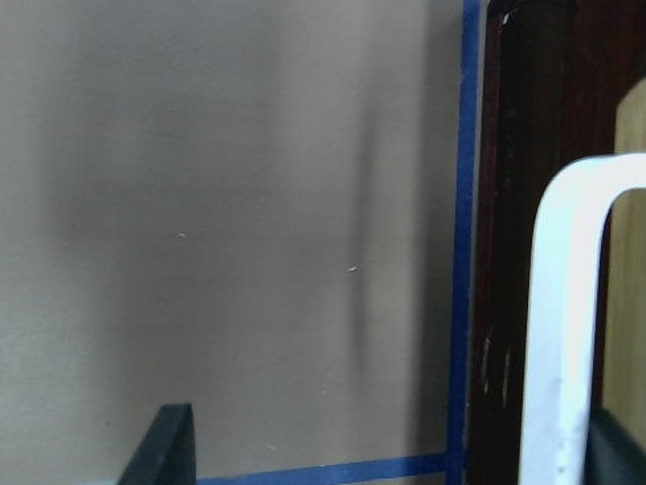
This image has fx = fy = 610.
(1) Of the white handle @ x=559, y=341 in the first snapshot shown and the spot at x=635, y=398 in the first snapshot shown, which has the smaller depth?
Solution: white handle @ x=559, y=341 in the first snapshot shown
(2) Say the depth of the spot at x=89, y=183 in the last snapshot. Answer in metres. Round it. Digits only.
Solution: 0.25
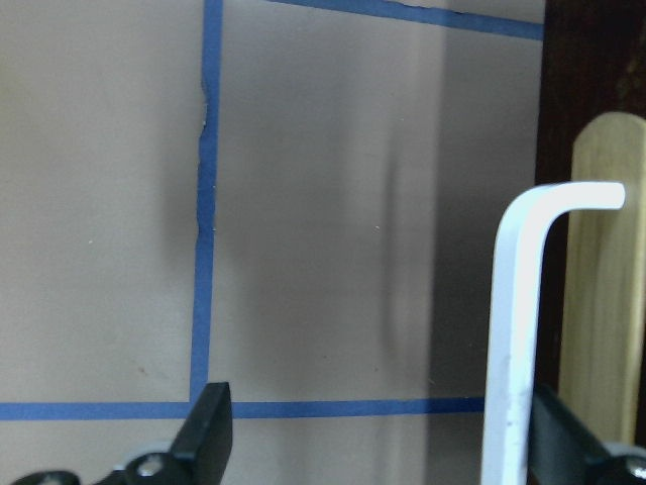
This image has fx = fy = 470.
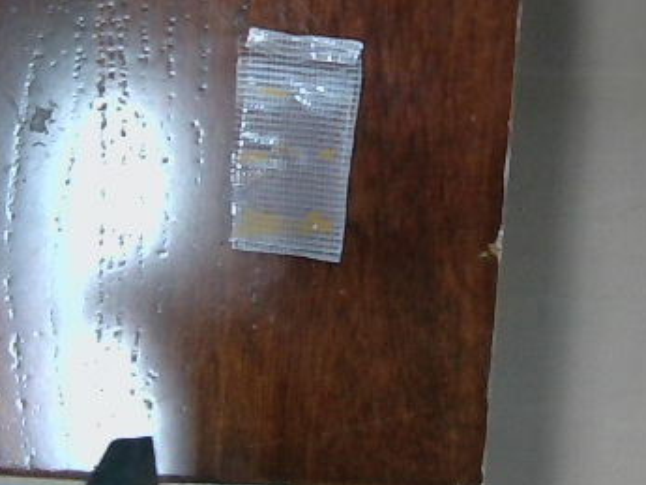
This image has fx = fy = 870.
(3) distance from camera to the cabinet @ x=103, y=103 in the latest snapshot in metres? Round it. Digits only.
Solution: 0.23
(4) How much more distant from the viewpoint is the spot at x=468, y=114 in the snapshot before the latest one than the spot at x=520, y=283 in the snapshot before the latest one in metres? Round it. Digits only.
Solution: 0.15
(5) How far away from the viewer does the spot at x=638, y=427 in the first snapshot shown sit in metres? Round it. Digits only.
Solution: 0.16
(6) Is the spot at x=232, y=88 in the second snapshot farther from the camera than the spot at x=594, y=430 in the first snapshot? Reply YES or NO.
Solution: YES
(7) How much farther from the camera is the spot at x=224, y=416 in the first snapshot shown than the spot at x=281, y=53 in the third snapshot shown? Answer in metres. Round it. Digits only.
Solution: 0.05
